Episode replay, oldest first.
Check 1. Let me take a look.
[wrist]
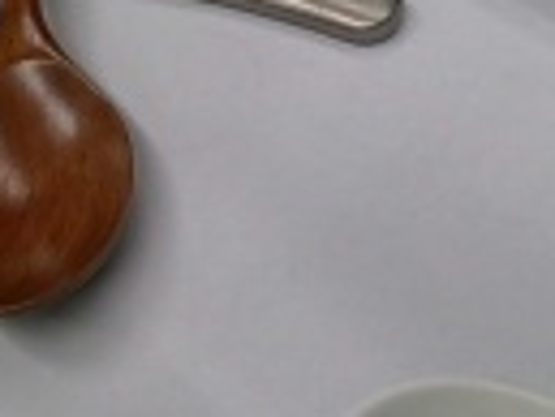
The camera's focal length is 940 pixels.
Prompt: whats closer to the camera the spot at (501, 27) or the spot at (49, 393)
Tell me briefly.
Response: Looks like the spot at (49, 393).

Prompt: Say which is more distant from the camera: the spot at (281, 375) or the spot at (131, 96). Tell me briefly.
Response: The spot at (131, 96) is more distant.

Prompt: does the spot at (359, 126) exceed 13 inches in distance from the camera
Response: No

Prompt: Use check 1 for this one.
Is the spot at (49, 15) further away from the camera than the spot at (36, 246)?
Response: Yes

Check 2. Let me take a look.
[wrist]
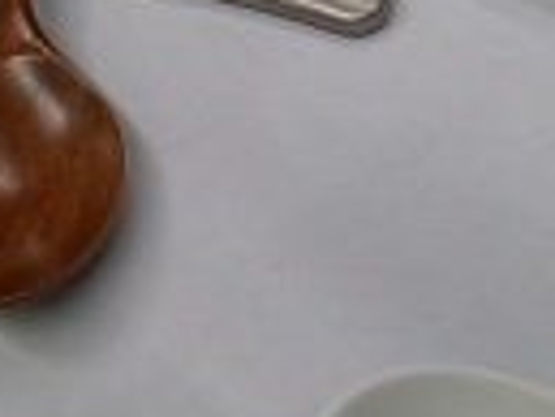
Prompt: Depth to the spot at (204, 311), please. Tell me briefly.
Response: Estimated at 6.4 inches.

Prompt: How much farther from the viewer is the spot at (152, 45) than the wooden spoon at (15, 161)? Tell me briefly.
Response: Around 1.5 inches deeper.

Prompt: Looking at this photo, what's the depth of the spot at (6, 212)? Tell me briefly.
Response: It's about 6.5 inches away.

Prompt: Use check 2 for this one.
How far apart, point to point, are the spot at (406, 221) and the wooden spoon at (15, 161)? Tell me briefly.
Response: Best guess: 2.9 inches.

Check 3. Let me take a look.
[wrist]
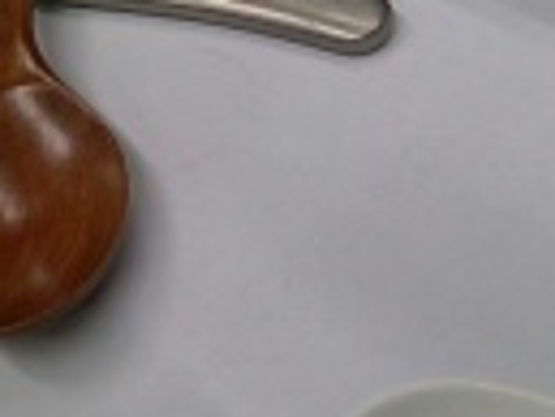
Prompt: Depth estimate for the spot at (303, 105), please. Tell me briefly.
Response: 7.7 inches from the camera.

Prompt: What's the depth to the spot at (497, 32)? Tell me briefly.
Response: 7.9 inches, roughly.

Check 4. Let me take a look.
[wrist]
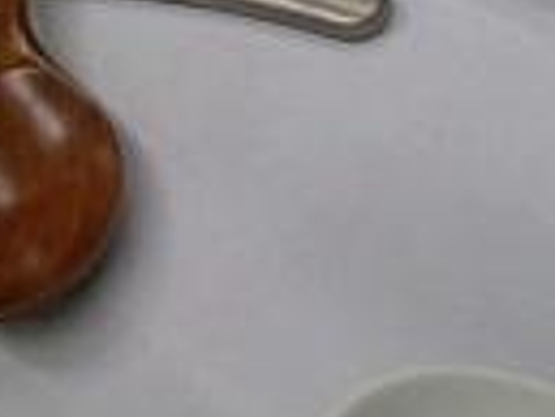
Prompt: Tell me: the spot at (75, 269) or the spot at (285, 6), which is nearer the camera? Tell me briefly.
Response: That's the spot at (75, 269).

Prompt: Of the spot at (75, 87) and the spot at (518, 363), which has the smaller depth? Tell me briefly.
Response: The spot at (518, 363) sits closer.

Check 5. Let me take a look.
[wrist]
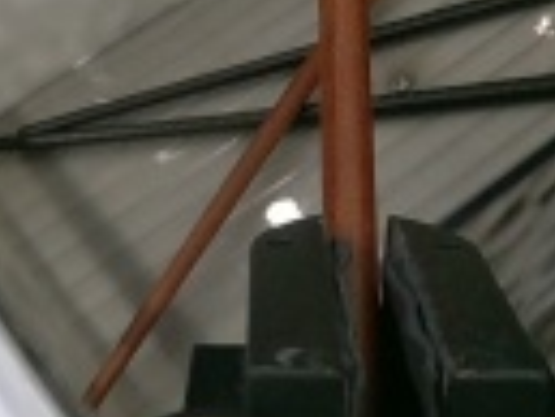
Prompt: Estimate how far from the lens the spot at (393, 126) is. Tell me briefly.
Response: Maybe 10.5 inches.

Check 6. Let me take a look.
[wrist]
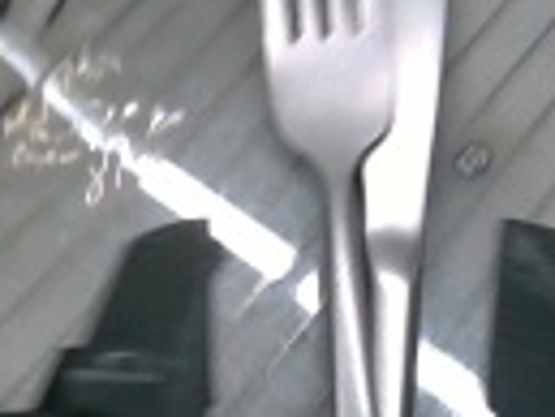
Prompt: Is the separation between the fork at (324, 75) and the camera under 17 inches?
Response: Yes

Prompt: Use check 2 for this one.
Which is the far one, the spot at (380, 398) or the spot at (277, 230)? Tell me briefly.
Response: The spot at (277, 230) lies farther out.

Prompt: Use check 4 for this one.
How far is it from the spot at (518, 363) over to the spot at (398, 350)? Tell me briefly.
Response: Looks like 0.7 inches.

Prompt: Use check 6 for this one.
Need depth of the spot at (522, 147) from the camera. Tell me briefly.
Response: 7.1 inches or so.

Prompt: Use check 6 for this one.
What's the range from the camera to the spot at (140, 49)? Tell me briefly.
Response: Looks like 7.3 inches.

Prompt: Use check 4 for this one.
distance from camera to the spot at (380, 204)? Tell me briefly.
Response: 6.7 inches, roughly.

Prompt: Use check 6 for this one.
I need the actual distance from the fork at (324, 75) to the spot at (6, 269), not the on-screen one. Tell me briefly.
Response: Close to 2.8 inches.

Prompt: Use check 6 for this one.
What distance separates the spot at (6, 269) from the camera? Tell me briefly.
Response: It's 6.6 inches away.

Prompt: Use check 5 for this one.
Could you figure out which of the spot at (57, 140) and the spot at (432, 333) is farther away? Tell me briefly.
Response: The spot at (57, 140), it's more distant.

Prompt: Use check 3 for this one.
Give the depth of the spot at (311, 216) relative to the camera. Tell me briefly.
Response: The camera is 6.9 inches from the spot at (311, 216).

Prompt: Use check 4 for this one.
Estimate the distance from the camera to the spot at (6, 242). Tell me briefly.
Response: 6.4 inches.

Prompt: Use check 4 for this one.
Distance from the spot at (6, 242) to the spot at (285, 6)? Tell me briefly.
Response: Around 3.3 inches, point to point.

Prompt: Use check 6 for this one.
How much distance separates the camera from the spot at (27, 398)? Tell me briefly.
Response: Its depth is about 6.3 inches.

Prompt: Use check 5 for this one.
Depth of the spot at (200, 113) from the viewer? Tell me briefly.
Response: 10.9 inches from the camera.

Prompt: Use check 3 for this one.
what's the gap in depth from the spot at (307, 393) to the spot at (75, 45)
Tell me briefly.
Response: Around 2.8 inches deeper.

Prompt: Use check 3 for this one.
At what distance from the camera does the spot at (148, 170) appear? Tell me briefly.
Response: It's about 7.5 inches away.

